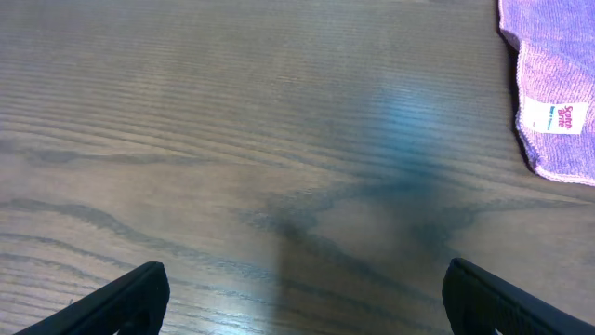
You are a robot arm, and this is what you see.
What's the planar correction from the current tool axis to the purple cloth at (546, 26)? Shift 20.3 centimetres right and 6.9 centimetres up.
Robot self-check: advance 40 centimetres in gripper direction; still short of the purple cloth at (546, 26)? Nope.
